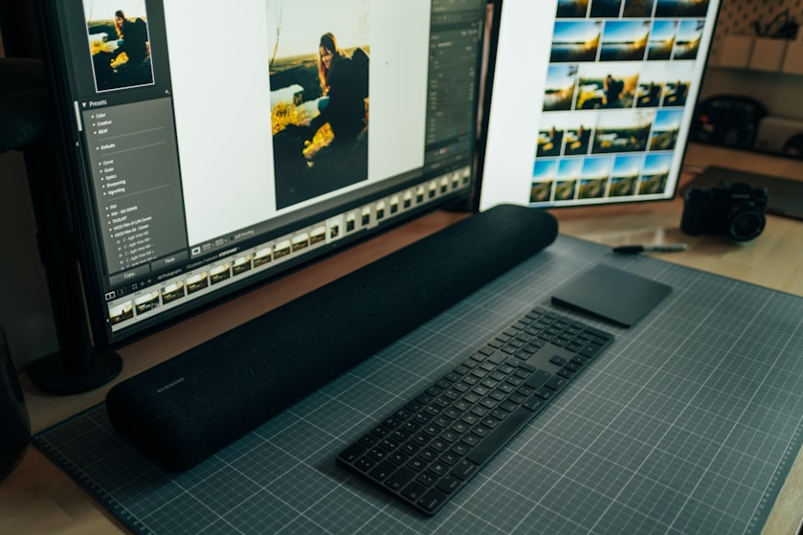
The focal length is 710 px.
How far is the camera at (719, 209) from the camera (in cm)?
115.0
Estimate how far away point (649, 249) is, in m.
1.121
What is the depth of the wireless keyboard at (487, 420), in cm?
74.1
